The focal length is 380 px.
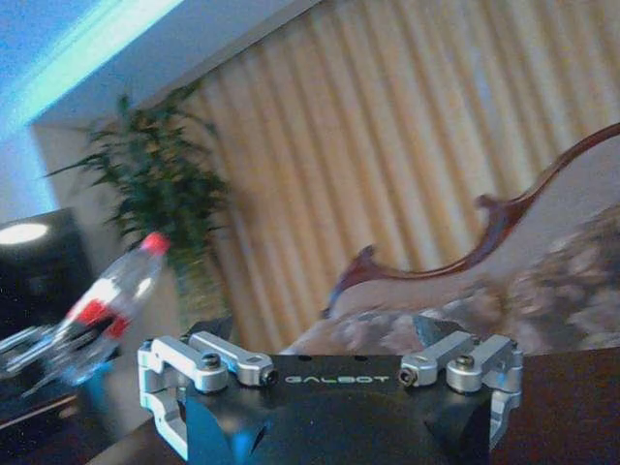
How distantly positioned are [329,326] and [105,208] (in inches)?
75.53

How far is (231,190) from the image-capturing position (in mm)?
2745

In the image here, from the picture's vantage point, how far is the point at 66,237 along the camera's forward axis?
2.232m

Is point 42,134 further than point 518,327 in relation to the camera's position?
Yes

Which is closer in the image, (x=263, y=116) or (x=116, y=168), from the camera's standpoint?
(x=116, y=168)

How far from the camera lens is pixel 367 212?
234.9cm

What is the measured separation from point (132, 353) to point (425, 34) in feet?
8.704

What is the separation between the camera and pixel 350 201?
7.842 feet

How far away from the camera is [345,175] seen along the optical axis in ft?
7.800

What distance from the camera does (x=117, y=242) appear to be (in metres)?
2.699

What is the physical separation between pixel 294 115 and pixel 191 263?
1143 millimetres

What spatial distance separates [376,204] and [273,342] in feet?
4.168

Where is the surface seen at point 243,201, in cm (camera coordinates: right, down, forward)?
(-44.8, -25.0, 273.0)

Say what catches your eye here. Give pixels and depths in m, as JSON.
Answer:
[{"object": "bottle", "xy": [105, 295], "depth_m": 0.484}]

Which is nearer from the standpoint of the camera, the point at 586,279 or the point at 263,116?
the point at 586,279

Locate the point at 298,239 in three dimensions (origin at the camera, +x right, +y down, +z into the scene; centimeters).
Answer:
(-4.9, 2.8, 259.7)

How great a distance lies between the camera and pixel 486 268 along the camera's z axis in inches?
62.44

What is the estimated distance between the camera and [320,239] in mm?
2528
